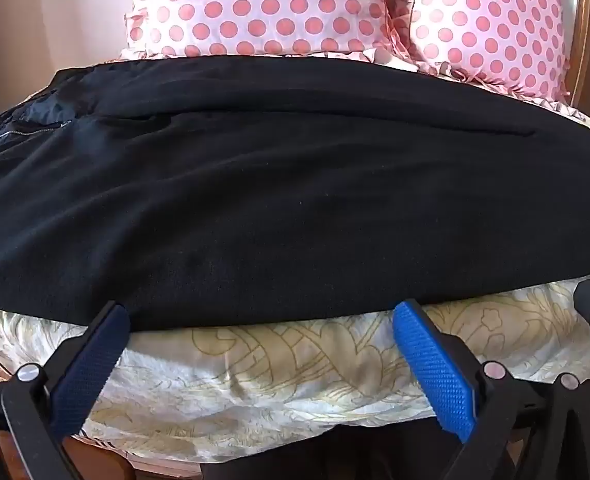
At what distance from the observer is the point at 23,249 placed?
4.33 inches

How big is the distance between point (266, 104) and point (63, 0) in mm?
647

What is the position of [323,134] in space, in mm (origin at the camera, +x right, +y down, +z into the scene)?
(22, -76, 221)

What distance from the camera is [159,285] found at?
11.3 centimetres

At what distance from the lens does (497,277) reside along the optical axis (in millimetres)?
128

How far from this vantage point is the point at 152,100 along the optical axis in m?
0.238

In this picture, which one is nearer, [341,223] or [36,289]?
[36,289]

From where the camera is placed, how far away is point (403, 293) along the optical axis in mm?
120

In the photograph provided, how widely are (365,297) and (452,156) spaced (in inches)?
6.07

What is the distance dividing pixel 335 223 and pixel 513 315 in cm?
9.8

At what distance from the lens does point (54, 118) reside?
23.5 cm

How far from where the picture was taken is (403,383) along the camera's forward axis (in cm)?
11.4

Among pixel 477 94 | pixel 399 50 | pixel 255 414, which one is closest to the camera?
pixel 255 414

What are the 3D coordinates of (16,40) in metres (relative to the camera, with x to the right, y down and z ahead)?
(-0.668, -0.479, 0.424)

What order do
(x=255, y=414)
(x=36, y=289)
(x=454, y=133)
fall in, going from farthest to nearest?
(x=454, y=133) → (x=255, y=414) → (x=36, y=289)

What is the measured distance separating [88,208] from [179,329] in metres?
0.082

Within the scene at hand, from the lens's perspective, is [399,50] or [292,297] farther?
[399,50]

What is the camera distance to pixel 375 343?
113 millimetres

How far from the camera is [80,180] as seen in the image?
156 mm

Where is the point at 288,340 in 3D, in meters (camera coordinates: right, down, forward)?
(-0.002, 0.036, 0.109)

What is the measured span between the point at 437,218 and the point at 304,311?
0.298ft

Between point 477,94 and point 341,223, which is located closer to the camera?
point 341,223
